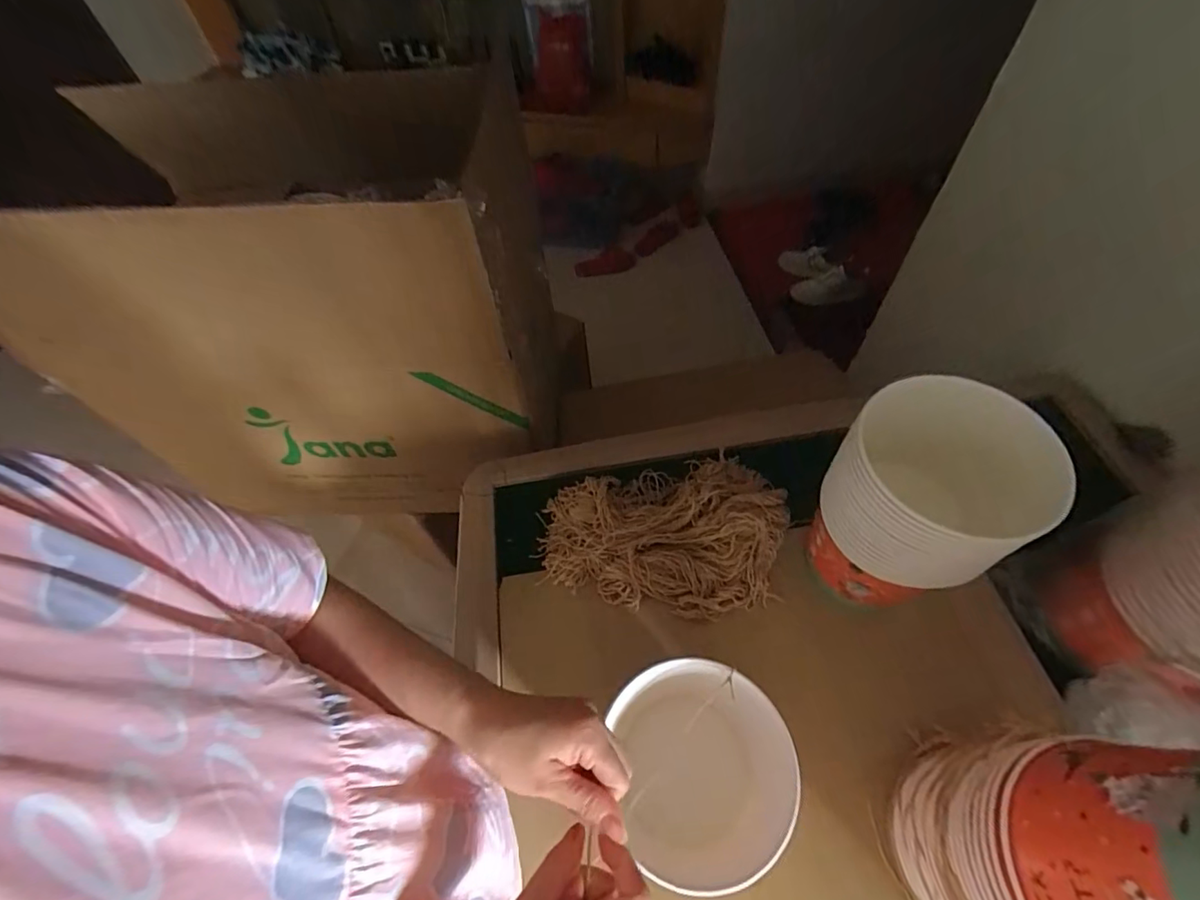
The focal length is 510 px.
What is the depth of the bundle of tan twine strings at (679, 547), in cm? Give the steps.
Edges: (541, 563), (789, 518)
Actual size ~ 32.3 cm
Apparent size = sqrt((789 - 541)**2 + (563 - 518)**2) = 252 px
Depth = focal length * actual size / apparent size = 510 * 32.3 / 252 = 65.4 cm
